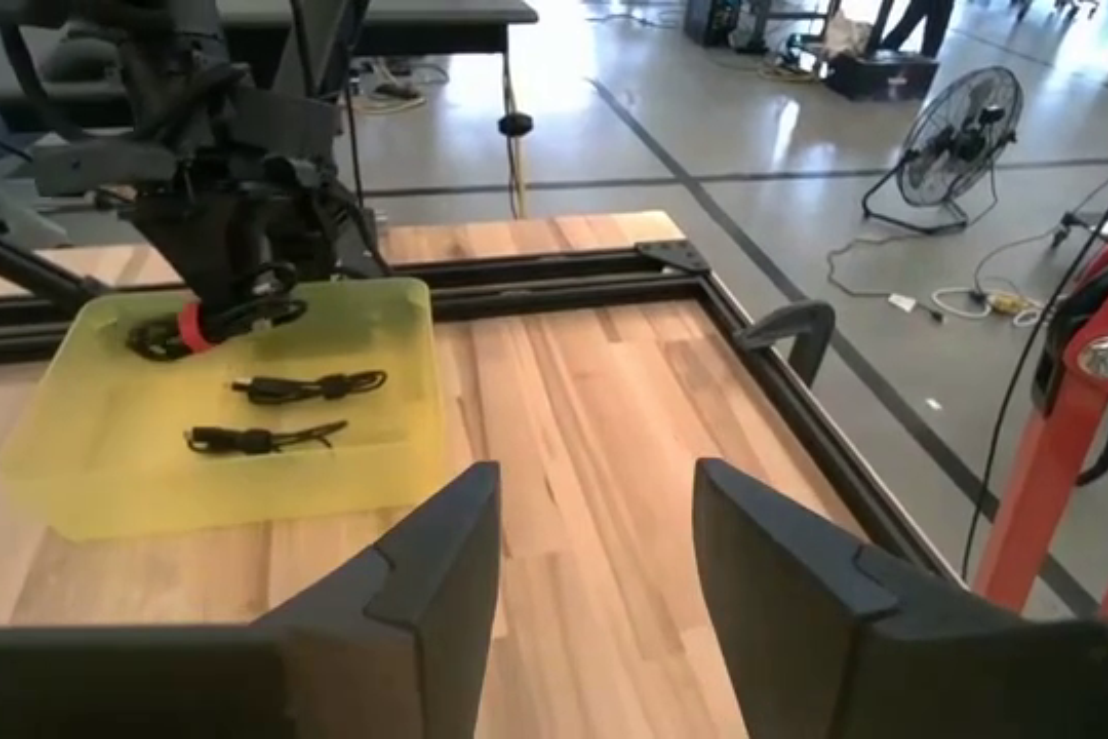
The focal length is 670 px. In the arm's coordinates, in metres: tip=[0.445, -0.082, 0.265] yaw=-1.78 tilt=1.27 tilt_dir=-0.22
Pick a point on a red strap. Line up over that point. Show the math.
Red strap: at (189, 329)
Going straight down, the gripper lands: below the picture
Error right in the picture: about -0.230 m
Error up in the picture: about 0.279 m
Picture right, in the arm's axes = (cos(yaw), sin(yaw)) = (cos(-1.78), sin(-1.78)) = (-0.208, -0.978)
Picture up, in the arm's axes = (-sin(yaw), cos(yaw)) = (0.978, -0.208)
Move = error right * picture right + error up * picture up = -0.230 * (-0.208, -0.978) + 0.279 * (0.978, -0.208) = (0.321, 0.167) m
Target = tip + move = (0.445, -0.082) + (0.321, 0.167) = (0.766, 0.085) m
Distance to move = sqrt(0.321^2 + 0.167^2) = 0.362 m
Already lined up (within 0.02 m)? 0.362 >= 0.02, so no
